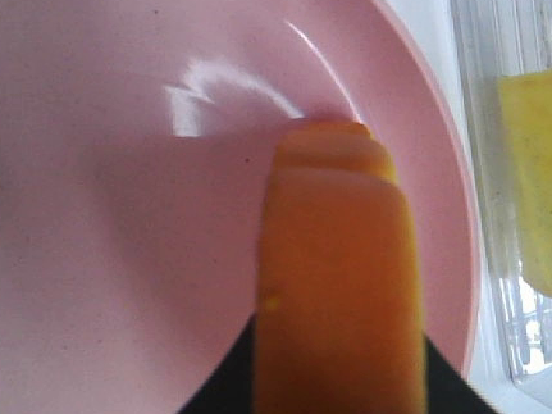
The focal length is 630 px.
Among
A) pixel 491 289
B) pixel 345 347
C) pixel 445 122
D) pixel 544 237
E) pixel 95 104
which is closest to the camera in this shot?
pixel 345 347

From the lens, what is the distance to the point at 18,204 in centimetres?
15.4

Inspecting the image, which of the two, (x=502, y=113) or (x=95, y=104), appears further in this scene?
(x=502, y=113)

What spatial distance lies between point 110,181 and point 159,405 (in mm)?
62

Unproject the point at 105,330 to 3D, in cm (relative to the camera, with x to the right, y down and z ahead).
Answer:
(-4.3, 3.1, 16.6)

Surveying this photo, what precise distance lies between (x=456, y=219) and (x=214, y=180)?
7.5cm

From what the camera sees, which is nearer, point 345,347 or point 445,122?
point 345,347

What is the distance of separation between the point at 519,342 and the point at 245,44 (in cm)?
16.6

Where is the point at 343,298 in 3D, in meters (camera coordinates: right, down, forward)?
(0.008, 0.010, 0.071)

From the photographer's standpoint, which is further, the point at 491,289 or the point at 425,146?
the point at 491,289

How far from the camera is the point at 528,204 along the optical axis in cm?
22.0

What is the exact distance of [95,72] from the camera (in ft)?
0.523

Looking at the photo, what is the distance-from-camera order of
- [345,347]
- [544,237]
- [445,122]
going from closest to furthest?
[345,347], [445,122], [544,237]

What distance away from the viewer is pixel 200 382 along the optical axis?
0.590 feet

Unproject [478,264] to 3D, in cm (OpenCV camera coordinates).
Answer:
(6.3, 1.8, 19.4)

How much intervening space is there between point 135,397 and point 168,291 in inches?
1.12

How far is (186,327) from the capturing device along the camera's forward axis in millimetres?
177

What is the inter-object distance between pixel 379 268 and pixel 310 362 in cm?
1.3

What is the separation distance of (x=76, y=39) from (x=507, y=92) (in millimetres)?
144

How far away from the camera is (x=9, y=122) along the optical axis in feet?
0.495

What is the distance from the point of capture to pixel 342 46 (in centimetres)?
17.8

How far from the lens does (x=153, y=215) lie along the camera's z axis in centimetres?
17.0

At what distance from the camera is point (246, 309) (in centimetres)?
18.4
